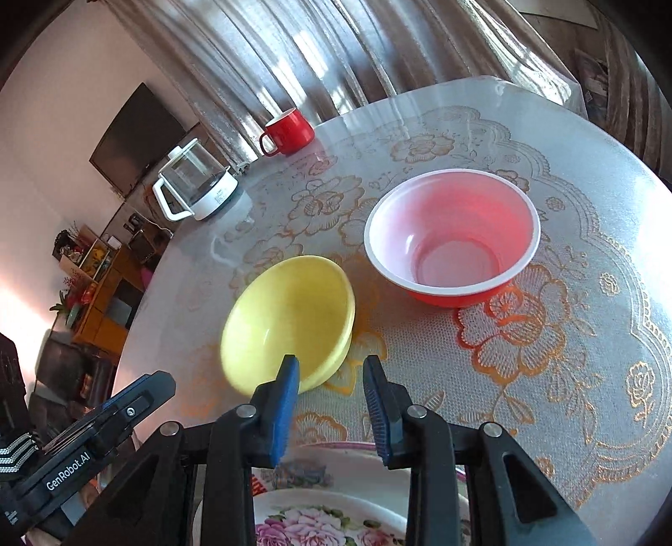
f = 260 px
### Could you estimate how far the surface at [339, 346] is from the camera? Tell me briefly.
The surface at [339, 346] sits about 14.6 cm away.

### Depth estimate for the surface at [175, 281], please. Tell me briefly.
Estimated at 43.1 cm.

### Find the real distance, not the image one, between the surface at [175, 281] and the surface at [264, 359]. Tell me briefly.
Just about 33.5 cm.

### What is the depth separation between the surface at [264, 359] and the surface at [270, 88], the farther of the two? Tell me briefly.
The surface at [270, 88] is farther by 98.4 cm.

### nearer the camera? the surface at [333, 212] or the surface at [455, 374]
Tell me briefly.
The surface at [455, 374] is the nearer one.

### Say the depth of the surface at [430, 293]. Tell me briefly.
Somewhere near 12.2 cm.

